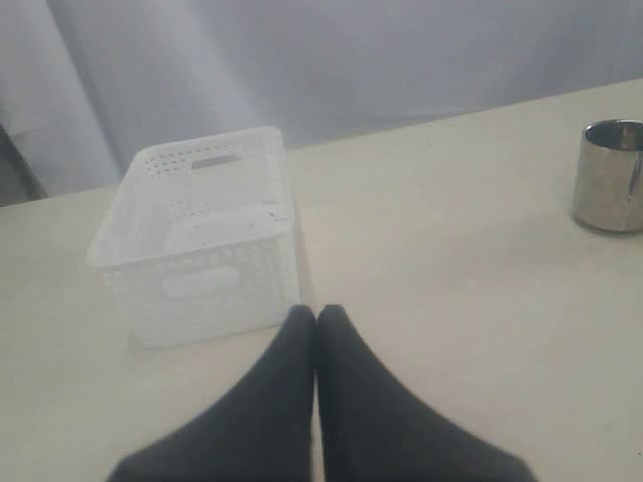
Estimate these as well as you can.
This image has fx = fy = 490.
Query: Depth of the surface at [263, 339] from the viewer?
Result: approx. 0.382 metres
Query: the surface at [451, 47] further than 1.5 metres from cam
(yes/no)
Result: no
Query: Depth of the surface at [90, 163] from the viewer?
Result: approx. 0.784 metres
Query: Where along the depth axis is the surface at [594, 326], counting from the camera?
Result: approx. 0.347 metres
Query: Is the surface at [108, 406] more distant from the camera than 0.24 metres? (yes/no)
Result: yes
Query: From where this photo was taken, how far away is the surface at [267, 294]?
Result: approx. 0.370 metres
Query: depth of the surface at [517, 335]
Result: approx. 0.351 metres
